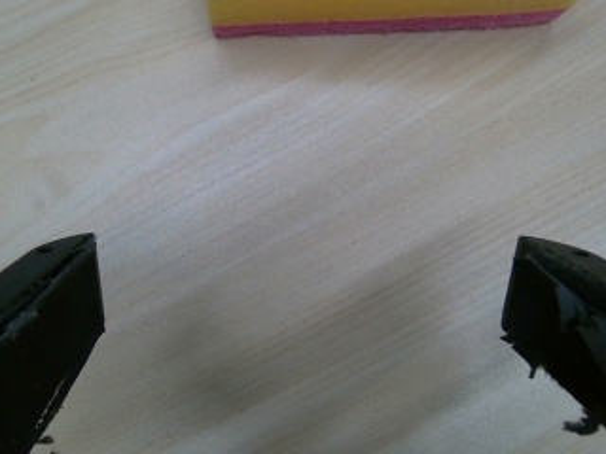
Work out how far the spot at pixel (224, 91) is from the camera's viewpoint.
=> Roughly 131 millimetres
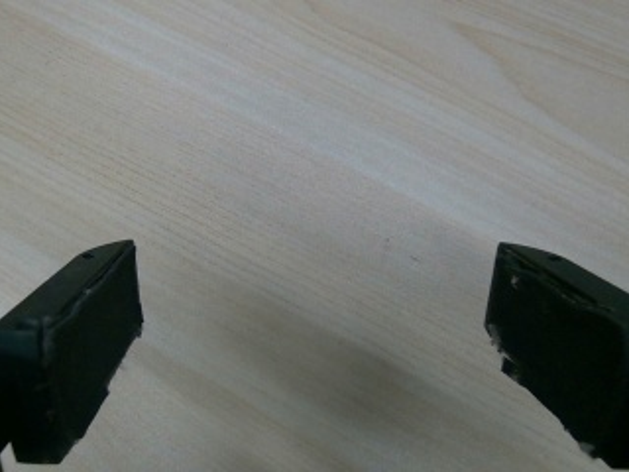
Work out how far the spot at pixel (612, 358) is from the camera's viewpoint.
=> Roughly 68 millimetres
